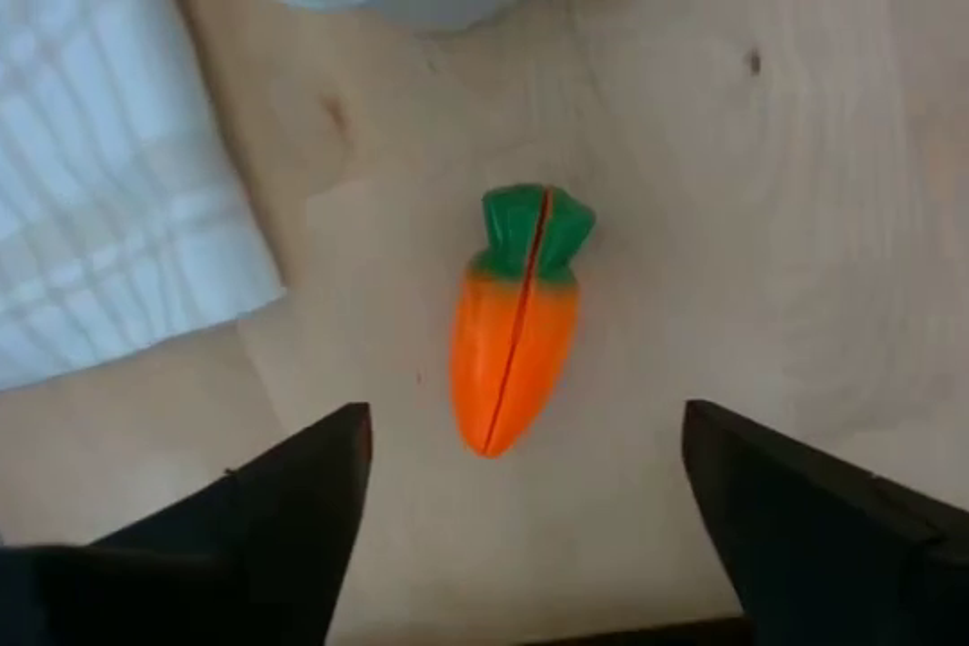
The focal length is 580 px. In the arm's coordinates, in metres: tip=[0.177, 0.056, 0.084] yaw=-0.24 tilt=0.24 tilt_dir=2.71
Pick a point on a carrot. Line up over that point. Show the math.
Carrot: at (515, 341)
Spot straight below the gripper: (556, 331)
Gap right in the image ≈ -0.011 m
Gap up in the image ≈ -0.003 m
Image right, in the arm's axes = (cos(yaw), sin(yaw)) = (cos(-0.24), sin(-0.24)) = (0.971, -0.238)
Image up, in the arm's axes = (-sin(yaw), cos(yaw)) = (0.238, 0.971)
Move = gap right × image right + gap up × image up = -0.011 × (0.971, -0.238) + (-0.003) × (0.238, 0.971) = (-0.011, 0.000) m
New position = tip + move = (0.177, 0.056) + (-0.011, 0.000) = (0.166, 0.056) m
Length of the move = √((-0.011)² + 0.000²) = 0.011 m
Lined up before the move (within 0.02 m)? 0.011 < 0.02, so yes
